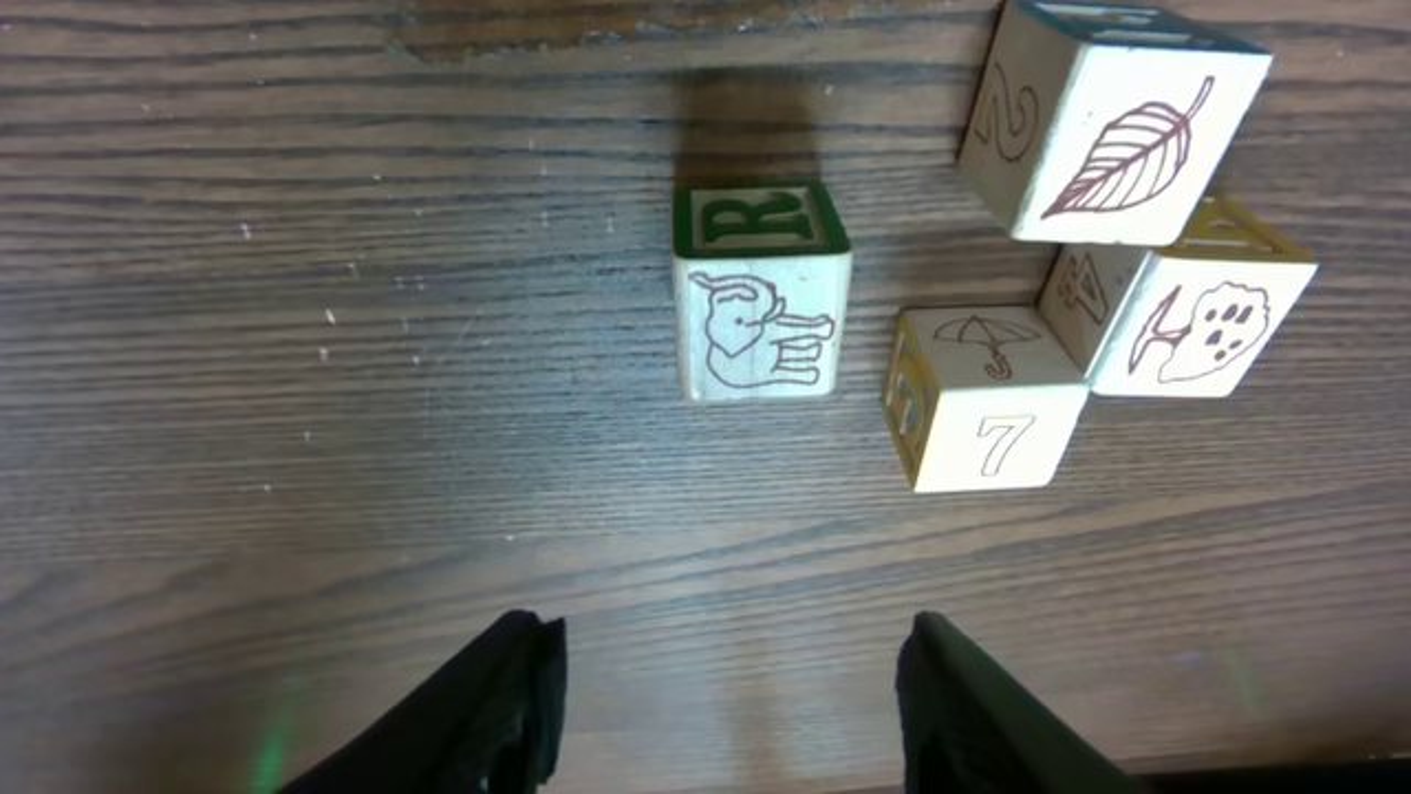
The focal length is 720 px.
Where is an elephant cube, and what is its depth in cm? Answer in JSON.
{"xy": [759, 309], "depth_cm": 12.2}
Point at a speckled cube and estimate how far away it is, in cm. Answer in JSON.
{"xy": [1202, 320], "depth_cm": 12.9}
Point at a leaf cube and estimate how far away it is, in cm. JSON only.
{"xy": [1114, 122], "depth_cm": 10.4}
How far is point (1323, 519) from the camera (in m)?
0.218
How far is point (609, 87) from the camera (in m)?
0.127
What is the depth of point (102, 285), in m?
0.146
